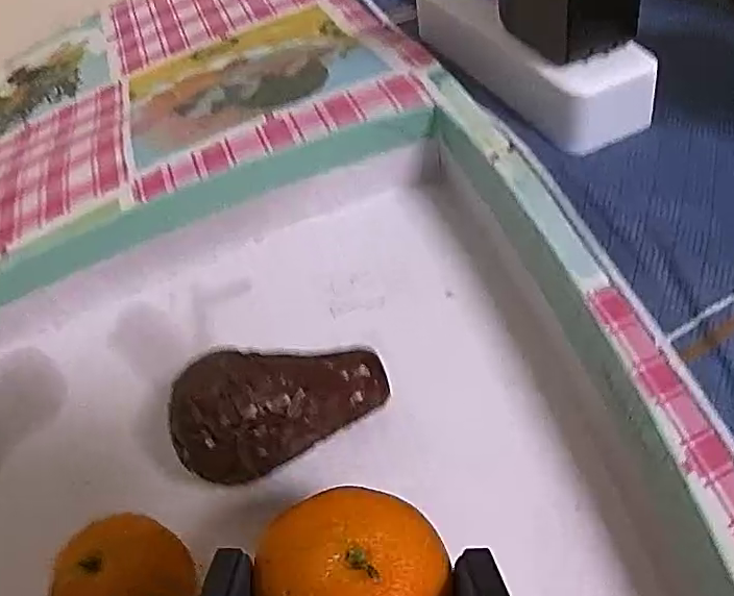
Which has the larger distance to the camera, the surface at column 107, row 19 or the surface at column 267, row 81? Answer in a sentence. Of the surface at column 107, row 19 and the surface at column 267, row 81, the more distant from the viewpoint is the surface at column 107, row 19.
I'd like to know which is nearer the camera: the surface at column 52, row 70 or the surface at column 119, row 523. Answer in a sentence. Of the two, the surface at column 52, row 70 and the surface at column 119, row 523, the one nearest the camera is the surface at column 119, row 523.
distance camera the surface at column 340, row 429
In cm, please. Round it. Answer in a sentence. Relative to the camera, the surface at column 340, row 429 sits at a depth of 16 cm.
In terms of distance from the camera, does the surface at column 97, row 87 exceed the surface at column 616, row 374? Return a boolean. True
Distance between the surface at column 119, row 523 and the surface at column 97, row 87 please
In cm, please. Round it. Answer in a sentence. Measured in 3D, the distance from the surface at column 119, row 523 to the surface at column 97, row 87 is 28 cm.
